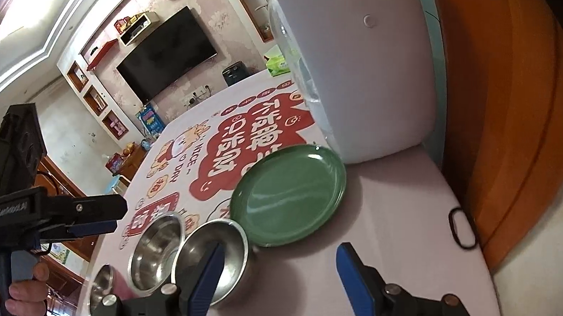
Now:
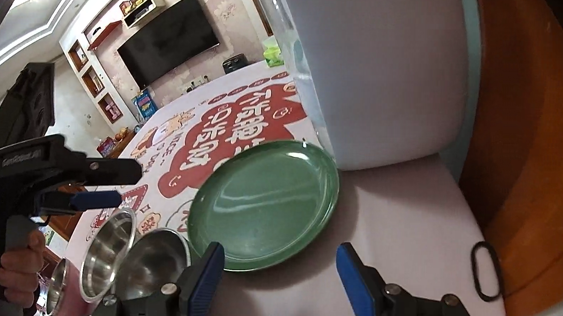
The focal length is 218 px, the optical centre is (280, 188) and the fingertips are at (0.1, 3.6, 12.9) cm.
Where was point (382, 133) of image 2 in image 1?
[375, 134]
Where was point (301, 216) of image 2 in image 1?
[318, 203]
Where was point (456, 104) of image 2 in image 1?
[430, 105]
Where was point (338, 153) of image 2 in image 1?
[343, 151]
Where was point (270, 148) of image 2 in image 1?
[288, 152]
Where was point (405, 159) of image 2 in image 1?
[397, 151]
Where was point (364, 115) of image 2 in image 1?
[360, 123]
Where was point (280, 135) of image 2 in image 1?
[294, 140]
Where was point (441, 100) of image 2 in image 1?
[417, 104]
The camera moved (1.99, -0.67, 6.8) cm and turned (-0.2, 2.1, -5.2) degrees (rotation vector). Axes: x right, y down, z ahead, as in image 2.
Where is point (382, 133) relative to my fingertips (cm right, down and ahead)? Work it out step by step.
Match in image 1: (375, 134)
Lens distortion: too large to triangulate
Depth ≈ 16.4 cm
Right of the camera ≈ 8.6 cm
Down from the camera ≈ -4.7 cm
From the fingertips = (right, down, depth) − fingertips = (8.6, -4.7, 16.4) − (0.1, 3.6, 12.9) = (8.5, -8.3, 3.5) cm
Would closing now pinch that exact spot? no
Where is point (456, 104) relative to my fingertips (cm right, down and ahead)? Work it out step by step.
Match in image 1: (430, 105)
Lens distortion: too large to triangulate
Depth ≈ 13.2 cm
Right of the camera ≈ 15.3 cm
Down from the camera ≈ -7.3 cm
From the fingertips = (right, down, depth) − fingertips = (15.3, -7.3, 13.2) − (0.1, 3.6, 12.9) = (15.2, -10.9, 0.3) cm
Would closing now pinch that exact spot? no
